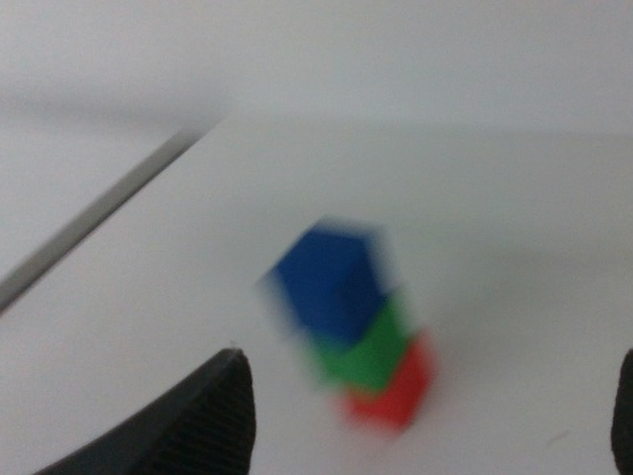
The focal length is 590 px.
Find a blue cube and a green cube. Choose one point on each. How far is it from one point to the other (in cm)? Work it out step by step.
Blue cube: at (325, 271), depth: about 34.1 cm
Green cube: at (359, 364), depth: about 38.0 cm
Difference across the image: about 6.4 cm
Depth difference = 38.0 - 34.1 = 3.9 cm
Total distance = sqrt(difference across the image^2 + depth difference^2) = sqrt(6.4^2 + 3.9^2) = 7.5 cm
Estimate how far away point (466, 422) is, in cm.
41.0
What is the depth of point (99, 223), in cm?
80.3
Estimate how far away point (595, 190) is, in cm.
56.2
